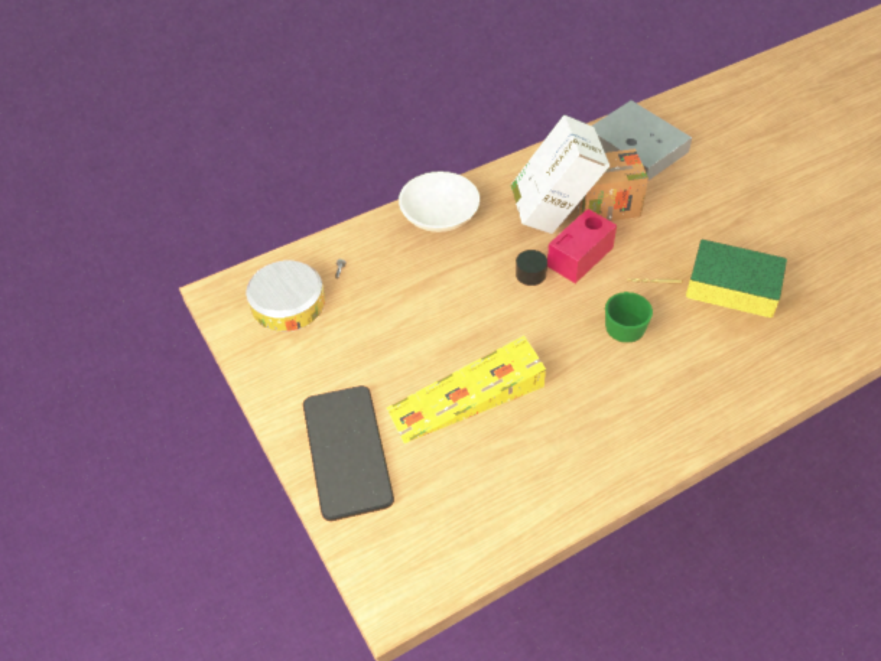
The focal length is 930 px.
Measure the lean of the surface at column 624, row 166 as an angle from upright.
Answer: 90 degrees
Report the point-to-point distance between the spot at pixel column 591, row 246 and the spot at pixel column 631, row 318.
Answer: 4 inches
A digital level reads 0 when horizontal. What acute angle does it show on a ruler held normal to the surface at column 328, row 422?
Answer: 90 degrees
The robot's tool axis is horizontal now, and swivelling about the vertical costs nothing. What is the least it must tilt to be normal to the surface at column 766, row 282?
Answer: 90 degrees
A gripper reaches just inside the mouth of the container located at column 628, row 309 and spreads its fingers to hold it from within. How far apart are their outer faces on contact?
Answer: 2 inches
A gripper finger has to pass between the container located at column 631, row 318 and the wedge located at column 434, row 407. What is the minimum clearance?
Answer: 4 inches
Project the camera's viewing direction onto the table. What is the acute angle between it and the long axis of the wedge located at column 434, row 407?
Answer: 69 degrees
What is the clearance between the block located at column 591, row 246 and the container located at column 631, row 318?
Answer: 2 inches
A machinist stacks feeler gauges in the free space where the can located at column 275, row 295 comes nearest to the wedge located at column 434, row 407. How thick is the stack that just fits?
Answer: 6 inches
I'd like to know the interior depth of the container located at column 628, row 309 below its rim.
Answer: 1 inch
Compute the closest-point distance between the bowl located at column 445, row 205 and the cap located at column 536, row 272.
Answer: 3 inches
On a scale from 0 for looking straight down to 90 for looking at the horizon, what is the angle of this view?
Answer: 39 degrees
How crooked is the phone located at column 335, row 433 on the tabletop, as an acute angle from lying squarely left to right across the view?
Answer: 77 degrees
